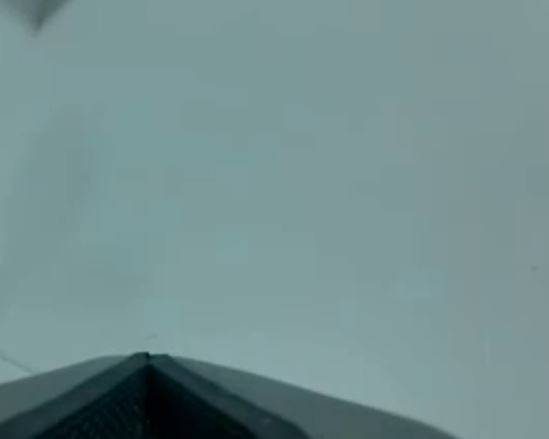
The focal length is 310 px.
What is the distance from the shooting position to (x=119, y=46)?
1.741 feet

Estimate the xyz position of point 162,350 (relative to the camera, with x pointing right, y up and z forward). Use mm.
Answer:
(-168, -218, 469)

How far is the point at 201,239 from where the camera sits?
485mm

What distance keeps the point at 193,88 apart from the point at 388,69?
0.32 meters

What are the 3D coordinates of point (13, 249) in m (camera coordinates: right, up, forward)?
(-0.536, -0.076, 0.503)

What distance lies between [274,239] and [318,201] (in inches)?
3.29

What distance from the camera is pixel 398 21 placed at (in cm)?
50.1

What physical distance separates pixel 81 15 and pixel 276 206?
0.64 metres

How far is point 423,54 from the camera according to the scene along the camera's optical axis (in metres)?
0.49

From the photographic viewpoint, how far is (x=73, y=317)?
48.1 cm

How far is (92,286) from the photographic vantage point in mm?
486

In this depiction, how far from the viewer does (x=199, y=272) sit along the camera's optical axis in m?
0.48

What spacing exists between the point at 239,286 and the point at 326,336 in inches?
5.70

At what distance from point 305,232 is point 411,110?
24.8cm

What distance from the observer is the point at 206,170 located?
49.5 centimetres

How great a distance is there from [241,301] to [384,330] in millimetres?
209

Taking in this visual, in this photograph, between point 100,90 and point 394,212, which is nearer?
point 394,212

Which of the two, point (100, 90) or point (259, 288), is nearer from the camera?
point (259, 288)

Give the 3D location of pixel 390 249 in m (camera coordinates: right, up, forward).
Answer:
(0.166, -0.043, 0.470)

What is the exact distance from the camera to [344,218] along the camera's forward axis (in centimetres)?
47.7
